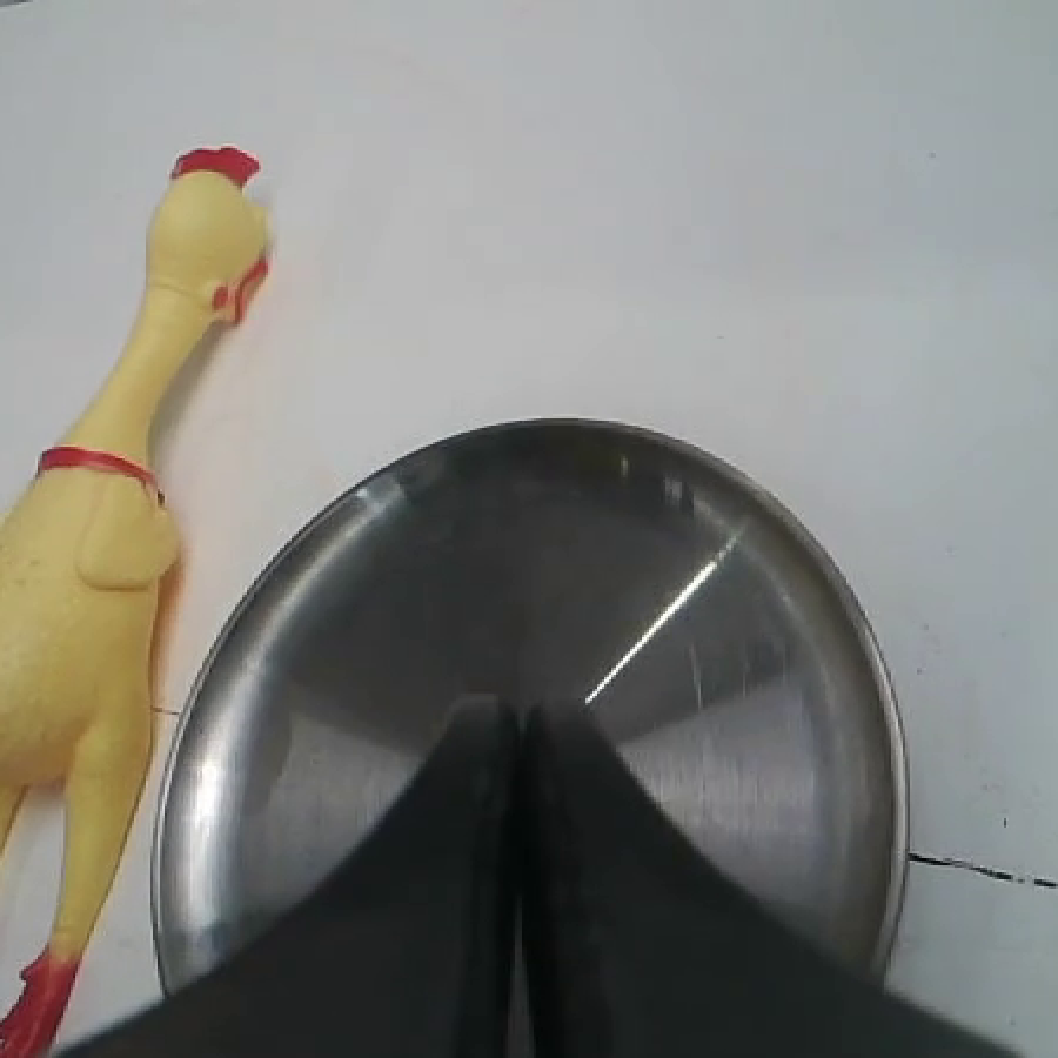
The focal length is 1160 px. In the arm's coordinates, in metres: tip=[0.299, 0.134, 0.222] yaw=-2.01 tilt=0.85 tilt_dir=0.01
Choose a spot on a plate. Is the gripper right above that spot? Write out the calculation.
Plate: at (692, 591)
Where the gripper would land: (869, 938)
Gap right in the image ≈ -0.047 m
Gap up in the image ≈ 0.108 m
Image right, in the arm's axes = (cos(yaw), sin(yaw)) = (cos(-2.01), sin(-2.01)) = (-0.425, -0.905)
Image up, in the arm's axes = (-sin(yaw), cos(yaw)) = (0.905, -0.425)
Move = gap right × image right + gap up × image up = -0.047 × (-0.425, -0.905) + 0.108 × (0.905, -0.425) = (0.118, -0.003) m
Target = tip + move = (0.299, 0.134) + (0.118, -0.003) = (0.417, 0.131) m
Length of the move = √(0.118² + (-0.003)²) = 0.118 m
Lined up (within 0.02 m)? 0.118 ≥ 0.02, so no
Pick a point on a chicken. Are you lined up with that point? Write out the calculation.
Chicken: at (59, 612)
Where the gripper would land: (869, 938)
Gap right in the image ≈ -0.277 m
Gap up in the image ≈ 0.115 m
Image right, in the arm's axes = (cos(yaw), sin(yaw)) = (cos(-2.01), sin(-2.01)) = (-0.425, -0.905)
Image up, in the arm's axes = (-sin(yaw), cos(yaw)) = (0.905, -0.425)
Move = gap right × image right + gap up × image up = -0.277 × (-0.425, -0.905) + 0.115 × (0.905, -0.425) = (0.222, 0.202) m
Target = tip + move = (0.299, 0.134) + (0.222, 0.202) = (0.521, 0.336) m
Length of the move = √(0.222² + 0.202²) = 0.300 m
Lined up (within 0.02 m)? 0.300 ≥ 0.02, so no
